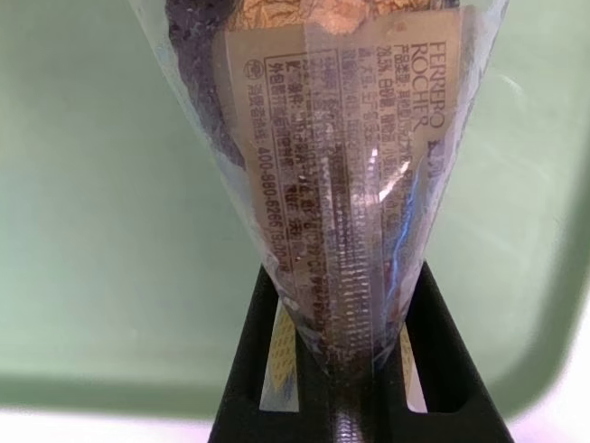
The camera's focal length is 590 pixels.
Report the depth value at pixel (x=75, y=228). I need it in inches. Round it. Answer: about 7 inches
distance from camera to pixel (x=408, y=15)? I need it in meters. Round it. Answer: about 0.07 meters
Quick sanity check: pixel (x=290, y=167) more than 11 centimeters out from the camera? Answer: no
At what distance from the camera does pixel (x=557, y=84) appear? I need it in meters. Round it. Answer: about 0.16 meters
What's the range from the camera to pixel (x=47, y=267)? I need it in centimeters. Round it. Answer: about 19 centimeters
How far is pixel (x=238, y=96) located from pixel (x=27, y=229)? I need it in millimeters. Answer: about 135 millimeters
